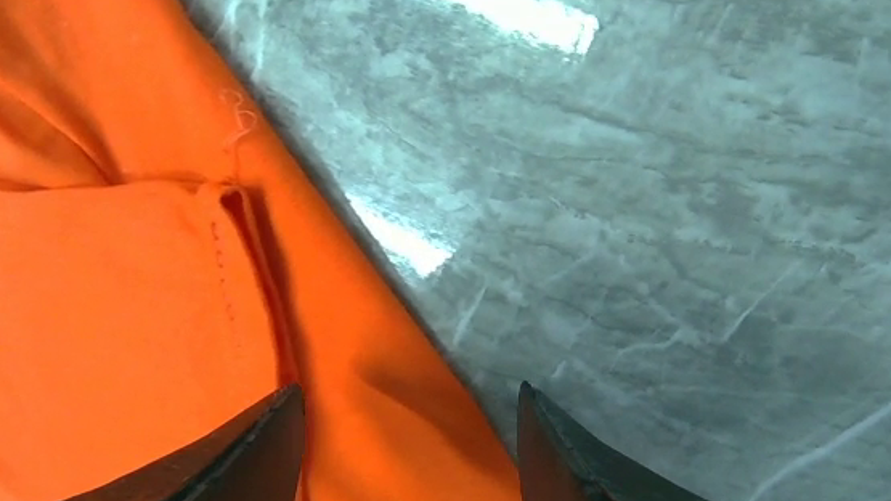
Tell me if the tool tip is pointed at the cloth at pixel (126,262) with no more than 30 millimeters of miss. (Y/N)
N
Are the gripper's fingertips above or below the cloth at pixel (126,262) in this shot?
below
